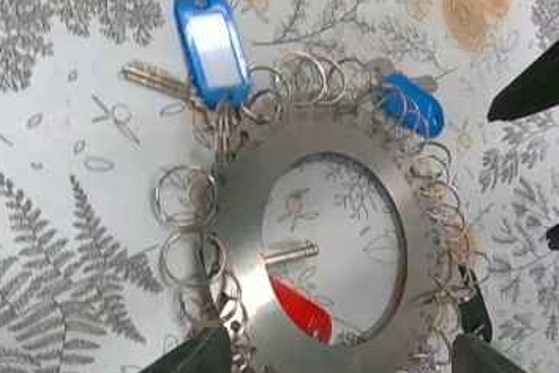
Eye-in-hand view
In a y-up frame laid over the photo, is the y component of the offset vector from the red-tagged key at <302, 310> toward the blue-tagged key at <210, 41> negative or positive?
positive

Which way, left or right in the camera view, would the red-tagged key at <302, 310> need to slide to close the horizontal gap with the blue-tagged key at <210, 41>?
left

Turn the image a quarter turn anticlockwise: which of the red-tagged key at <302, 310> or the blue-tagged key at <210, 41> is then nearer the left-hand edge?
the blue-tagged key

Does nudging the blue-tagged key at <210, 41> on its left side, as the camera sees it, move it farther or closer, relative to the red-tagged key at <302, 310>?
closer

